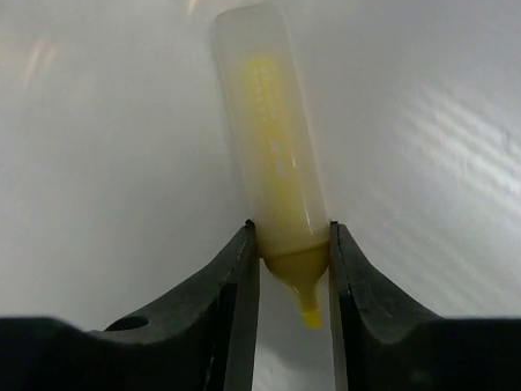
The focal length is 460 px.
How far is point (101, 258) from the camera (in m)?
0.16
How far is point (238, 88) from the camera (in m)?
0.15
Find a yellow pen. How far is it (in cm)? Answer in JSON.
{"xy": [252, 42], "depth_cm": 14.6}
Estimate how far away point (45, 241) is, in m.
0.16
